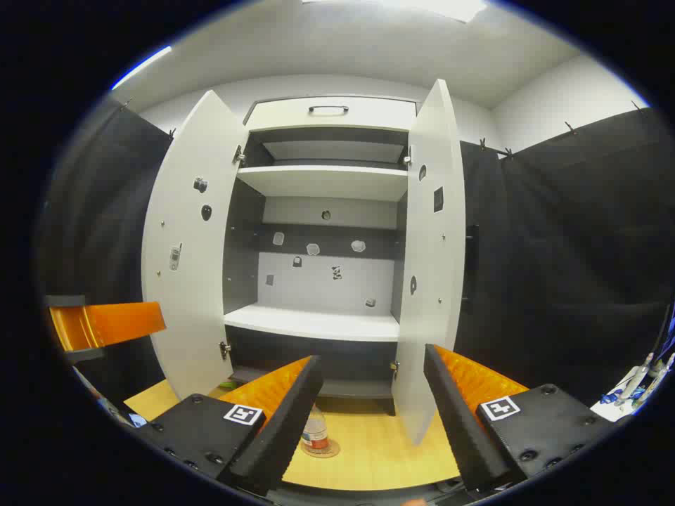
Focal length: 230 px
By my estimate, the spot at pixel (x=285, y=129) is 55.8 cm from the camera.
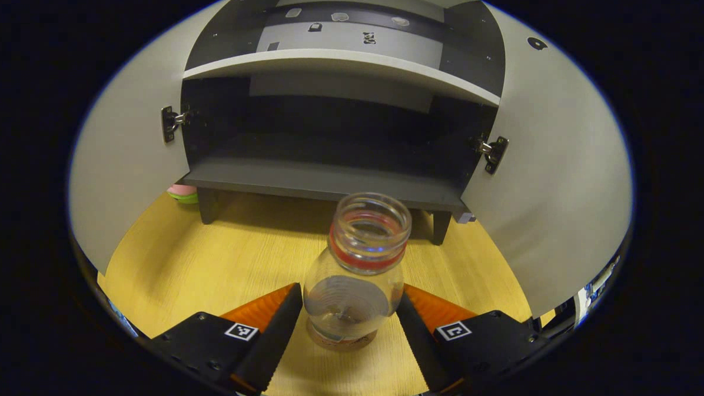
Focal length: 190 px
By my estimate, the dark cabinet at (x=326, y=182) is 26.1 cm from the camera.
